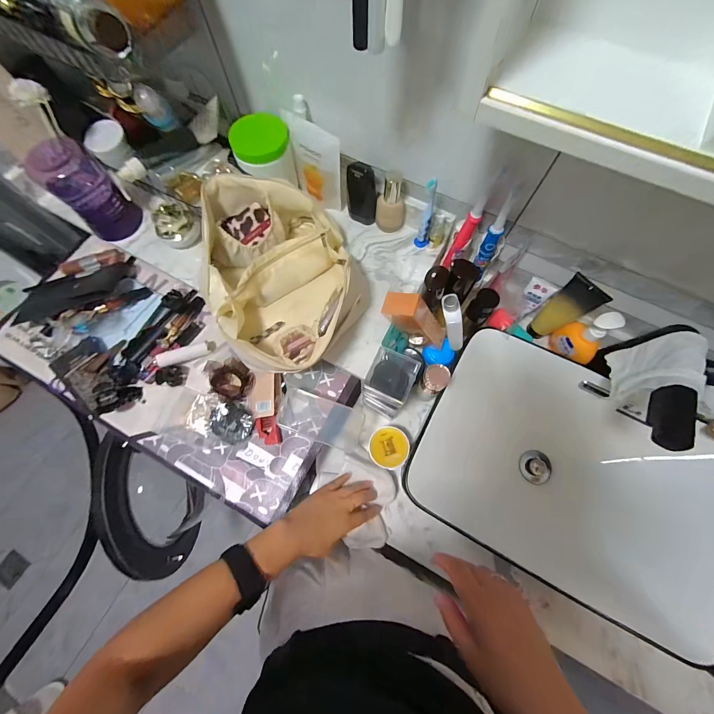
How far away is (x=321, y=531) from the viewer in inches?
16.45

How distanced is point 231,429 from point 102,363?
24.3 centimetres

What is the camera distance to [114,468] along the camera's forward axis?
65.8cm

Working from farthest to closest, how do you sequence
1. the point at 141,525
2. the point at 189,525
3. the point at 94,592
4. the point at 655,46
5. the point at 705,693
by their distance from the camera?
1. the point at 94,592
2. the point at 189,525
3. the point at 141,525
4. the point at 705,693
5. the point at 655,46

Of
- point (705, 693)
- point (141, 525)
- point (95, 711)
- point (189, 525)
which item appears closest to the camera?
point (95, 711)

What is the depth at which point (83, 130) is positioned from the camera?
0.571 metres

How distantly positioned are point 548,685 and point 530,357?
44.5cm

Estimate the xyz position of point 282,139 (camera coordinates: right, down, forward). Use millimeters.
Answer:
(-118, -346, 499)

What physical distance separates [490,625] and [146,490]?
76.8 cm

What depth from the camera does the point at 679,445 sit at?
0.341 metres

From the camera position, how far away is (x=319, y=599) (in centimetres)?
39.3

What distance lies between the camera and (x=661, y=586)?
47.1cm

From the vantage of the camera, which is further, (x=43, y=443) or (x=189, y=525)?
(x=43, y=443)

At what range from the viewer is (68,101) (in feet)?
1.785

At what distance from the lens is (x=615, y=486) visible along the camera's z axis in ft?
1.821

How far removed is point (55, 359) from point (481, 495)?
0.779m

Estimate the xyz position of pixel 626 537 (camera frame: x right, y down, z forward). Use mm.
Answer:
(446, 299, 520)

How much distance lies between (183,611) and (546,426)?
0.609 metres

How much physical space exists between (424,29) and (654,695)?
2.890 ft

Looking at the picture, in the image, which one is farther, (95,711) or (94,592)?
(94,592)

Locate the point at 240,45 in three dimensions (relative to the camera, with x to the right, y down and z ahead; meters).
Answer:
(-0.169, -0.449, 0.452)

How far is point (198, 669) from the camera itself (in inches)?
39.41

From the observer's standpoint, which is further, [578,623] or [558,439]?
[558,439]
